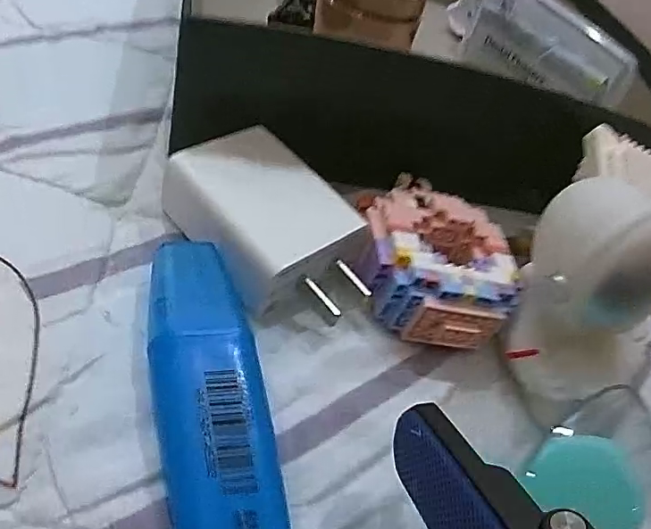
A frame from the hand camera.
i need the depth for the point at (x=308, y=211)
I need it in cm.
15.2

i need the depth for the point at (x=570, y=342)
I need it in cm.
14.7

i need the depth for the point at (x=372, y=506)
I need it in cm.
12.3

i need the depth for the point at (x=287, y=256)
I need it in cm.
14.0

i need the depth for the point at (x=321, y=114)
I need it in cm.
17.3

